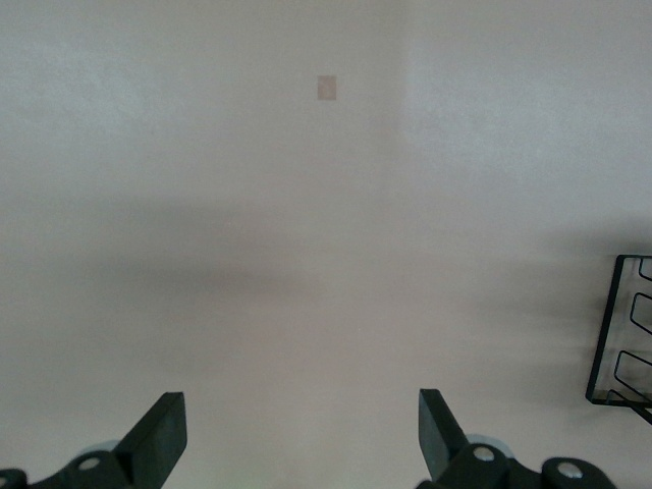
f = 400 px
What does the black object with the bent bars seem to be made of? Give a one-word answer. Metal
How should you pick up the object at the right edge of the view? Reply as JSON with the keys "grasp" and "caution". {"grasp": "Move right until all of it is in view, then close the fingers on one of its outer bars", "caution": "Grip gently and avoid snagging a fingertip in the gaps between the bars"}
How far does the camera sit from the table near column 303, row 427? Use m. 0.61 m
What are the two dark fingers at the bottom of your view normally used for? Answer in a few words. Gripping and holding objects
